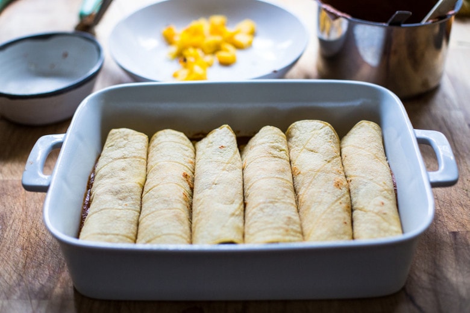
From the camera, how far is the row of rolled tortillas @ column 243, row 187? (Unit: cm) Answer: 63.6 cm.
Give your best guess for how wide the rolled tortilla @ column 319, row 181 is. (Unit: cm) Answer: 4.5 cm.
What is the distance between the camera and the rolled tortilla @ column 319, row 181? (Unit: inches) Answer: 24.6 in.
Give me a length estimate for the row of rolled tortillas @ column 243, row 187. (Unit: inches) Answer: 10.4 in.
